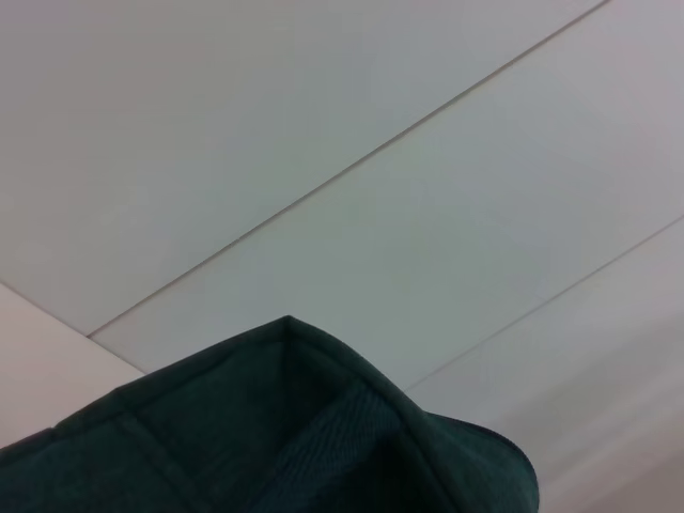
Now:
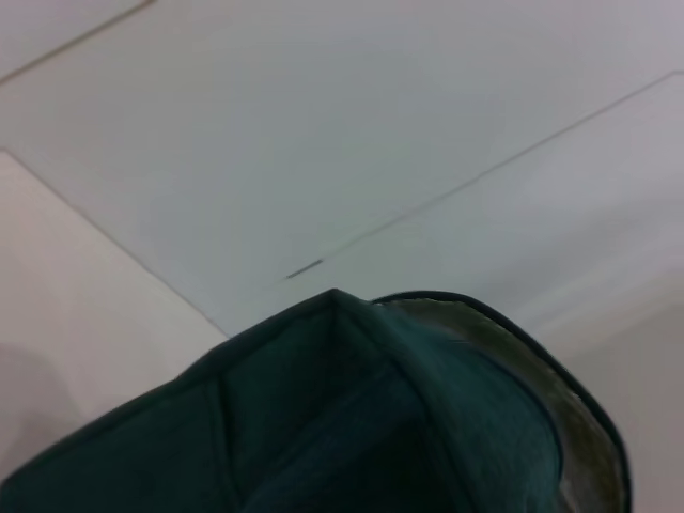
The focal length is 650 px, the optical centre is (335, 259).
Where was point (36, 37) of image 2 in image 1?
[148, 285]
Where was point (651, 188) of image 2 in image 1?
out of view
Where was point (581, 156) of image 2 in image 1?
[617, 291]
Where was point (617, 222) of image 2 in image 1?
[672, 338]
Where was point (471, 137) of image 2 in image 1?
[505, 292]
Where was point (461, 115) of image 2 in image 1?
[491, 279]
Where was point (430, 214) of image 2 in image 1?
[480, 355]
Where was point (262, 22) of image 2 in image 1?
[313, 246]
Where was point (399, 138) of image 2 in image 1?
[439, 303]
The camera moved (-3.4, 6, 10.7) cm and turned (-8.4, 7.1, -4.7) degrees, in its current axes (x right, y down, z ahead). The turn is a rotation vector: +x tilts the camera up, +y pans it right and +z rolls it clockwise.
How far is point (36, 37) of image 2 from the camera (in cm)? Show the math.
Match in image 1: (148, 285)
Lens distortion: small
Without the rotation = (148, 285) rotated by (8.4, -7.1, 4.7) degrees = (58, 169)
Parallax in y = 169 - 37 = 132 px
Pixels from centre = 169 - 259 = -90 px
Depth = (focal length × move down - pixels from centre × move ahead) / parallax = (650 × 6 - (-90) × 10.7) / 132 = (3900 - (-963)) / 132 = 4863 / 132 = 36.8 cm
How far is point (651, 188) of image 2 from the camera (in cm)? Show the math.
Match in image 1: out of view, so can't triangulate
Depth ≈ 91.4 cm
